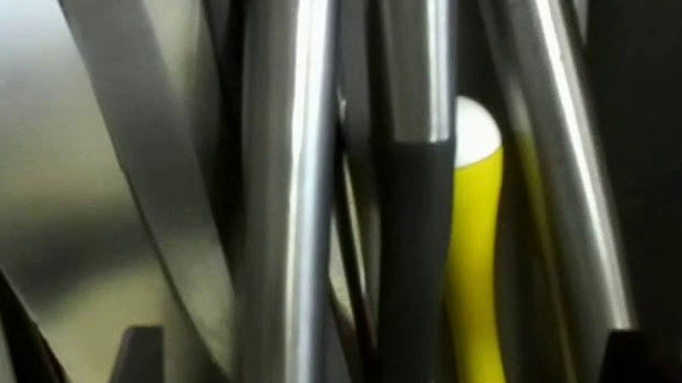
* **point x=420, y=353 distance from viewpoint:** 8.5in
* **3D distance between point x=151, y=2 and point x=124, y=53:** 0.5in
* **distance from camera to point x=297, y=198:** 6.9in
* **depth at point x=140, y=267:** 7.1in
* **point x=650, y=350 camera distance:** 5.9in
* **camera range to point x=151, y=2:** 6.8in
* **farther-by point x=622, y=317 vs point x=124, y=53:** 2.0in
